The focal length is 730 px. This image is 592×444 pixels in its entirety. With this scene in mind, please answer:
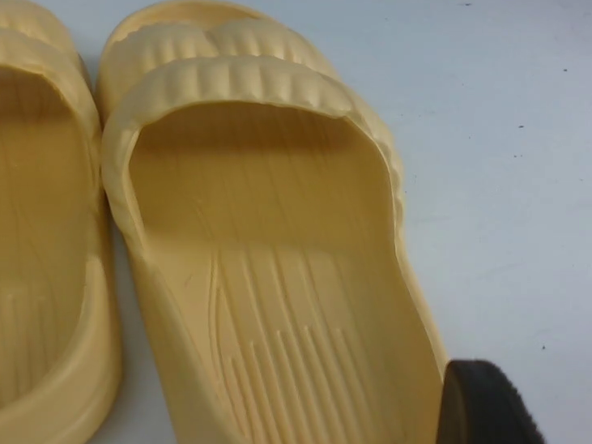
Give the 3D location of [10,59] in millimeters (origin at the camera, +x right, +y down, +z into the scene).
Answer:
(-98, -56, 249)

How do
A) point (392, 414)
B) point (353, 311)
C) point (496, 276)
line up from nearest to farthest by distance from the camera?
point (392, 414) < point (353, 311) < point (496, 276)

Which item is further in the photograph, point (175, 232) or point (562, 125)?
point (562, 125)

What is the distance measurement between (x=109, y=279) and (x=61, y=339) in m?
0.028

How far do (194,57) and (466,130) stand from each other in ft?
0.422

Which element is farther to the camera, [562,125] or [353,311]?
[562,125]

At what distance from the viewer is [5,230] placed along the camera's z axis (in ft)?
0.860

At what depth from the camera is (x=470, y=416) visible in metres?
0.098

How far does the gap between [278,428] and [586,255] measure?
140mm

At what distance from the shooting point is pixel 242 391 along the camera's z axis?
21.6cm

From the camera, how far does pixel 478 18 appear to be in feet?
1.287

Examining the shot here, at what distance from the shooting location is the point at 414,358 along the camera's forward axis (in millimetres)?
220

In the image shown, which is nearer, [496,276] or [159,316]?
[159,316]

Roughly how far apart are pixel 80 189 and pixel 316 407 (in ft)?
0.408

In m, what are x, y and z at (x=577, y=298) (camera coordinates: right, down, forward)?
(0.099, 0.027, 0.262)

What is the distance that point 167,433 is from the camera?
0.722 feet

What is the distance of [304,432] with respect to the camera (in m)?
0.208

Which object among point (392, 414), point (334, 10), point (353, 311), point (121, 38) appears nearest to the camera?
point (392, 414)

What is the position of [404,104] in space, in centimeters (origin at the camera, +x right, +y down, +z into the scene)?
(5.0, -5.4, 33.8)

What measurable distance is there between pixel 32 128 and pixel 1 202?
0.147 ft

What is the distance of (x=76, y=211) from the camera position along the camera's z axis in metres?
0.268

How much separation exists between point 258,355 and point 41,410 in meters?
0.065

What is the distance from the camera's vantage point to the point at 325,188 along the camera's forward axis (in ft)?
0.915
